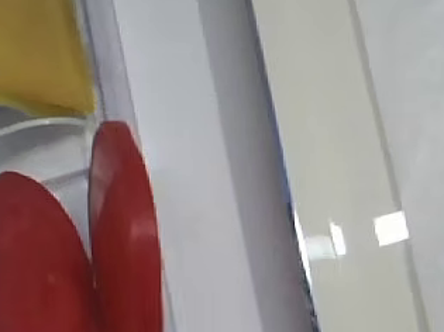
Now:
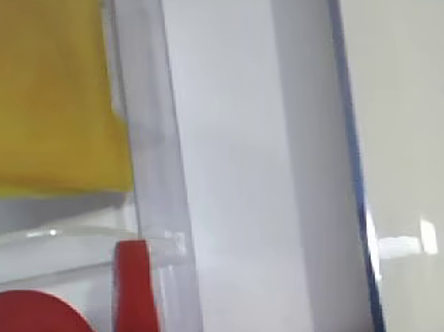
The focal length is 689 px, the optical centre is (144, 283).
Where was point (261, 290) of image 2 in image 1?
[195, 182]
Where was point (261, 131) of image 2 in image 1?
[189, 64]
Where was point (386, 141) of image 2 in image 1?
[279, 64]
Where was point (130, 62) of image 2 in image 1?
[86, 18]
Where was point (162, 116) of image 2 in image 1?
[113, 58]
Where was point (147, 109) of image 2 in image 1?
[100, 53]
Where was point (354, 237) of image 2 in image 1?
[261, 135]
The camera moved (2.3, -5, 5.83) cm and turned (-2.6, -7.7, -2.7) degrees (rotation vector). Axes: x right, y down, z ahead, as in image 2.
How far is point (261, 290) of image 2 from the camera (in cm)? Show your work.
Match in image 1: (195, 182)
Lens distortion: small
Without the rotation = (195, 182) rotated by (2.6, 7.7, 2.7) degrees = (296, 152)
Disparity in y = 152 - 290 = -138 px
Pixels from centre = 152 - 283 = -131 px
Depth = (focal length · move down - pixels from centre · move ahead) / disparity = (689 · (-5) - (-131) · 5.83) / (-138) = (-3445 - (-763.73)) / (-138) = -2681.27 / (-138) = 19.4 cm
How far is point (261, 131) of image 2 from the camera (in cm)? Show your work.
Match in image 1: (189, 64)
Lens distortion: small
Without the rotation = (189, 64) rotated by (2.6, 7.7, 2.7) degrees = (296, 29)
Disparity in y = 29 - 131 = -102 px
Pixels from centre = 29 - 283 = -254 px
Depth = (focal length · move down - pixels from centre · move ahead) / disparity = (689 · (-5) - (-254) · 5.83) / (-102) = (-3445 - (-1480.82)) / (-102) = -1964.18 / (-102) = 19.3 cm
